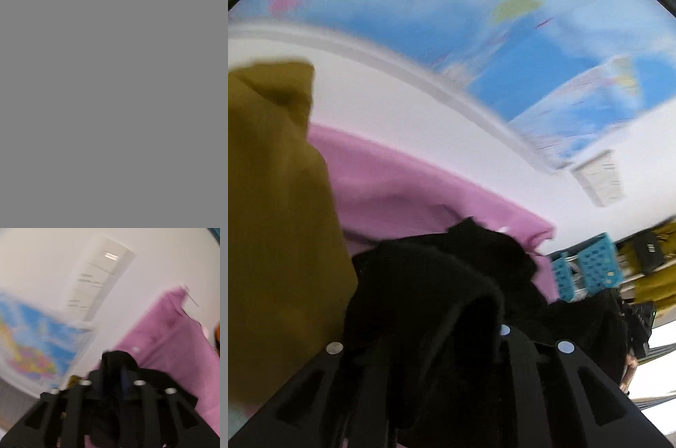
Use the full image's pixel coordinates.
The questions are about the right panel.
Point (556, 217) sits 0.49 m from the camera.
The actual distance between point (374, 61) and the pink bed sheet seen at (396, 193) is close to 0.17 m.
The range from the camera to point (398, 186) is 0.26 m.
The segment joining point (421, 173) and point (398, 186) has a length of 0.04 m.
